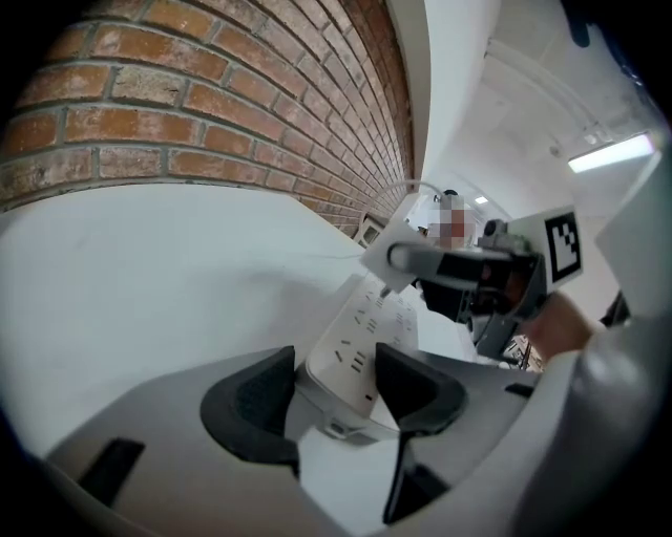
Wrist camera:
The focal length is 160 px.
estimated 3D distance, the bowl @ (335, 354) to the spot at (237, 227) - bowl not visible
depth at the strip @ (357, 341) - 106 mm
